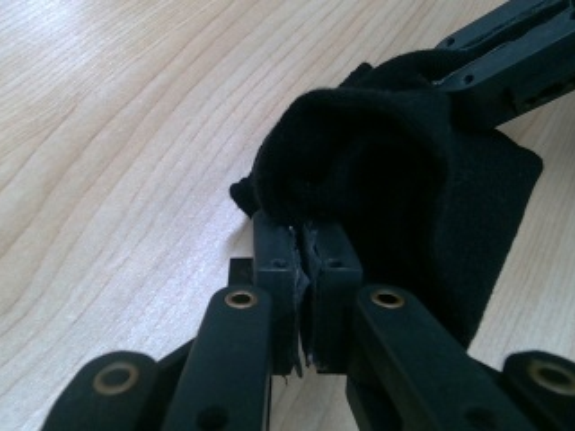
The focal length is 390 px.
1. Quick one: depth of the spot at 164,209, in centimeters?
Approx. 12.1cm
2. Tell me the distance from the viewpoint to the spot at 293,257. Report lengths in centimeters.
Approx. 8.3cm
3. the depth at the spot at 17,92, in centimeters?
Approx. 12.9cm
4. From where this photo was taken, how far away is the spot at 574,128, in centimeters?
Approx. 17.5cm
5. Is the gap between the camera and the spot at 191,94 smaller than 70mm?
No
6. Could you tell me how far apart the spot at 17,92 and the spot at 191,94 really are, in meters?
Approx. 0.062m
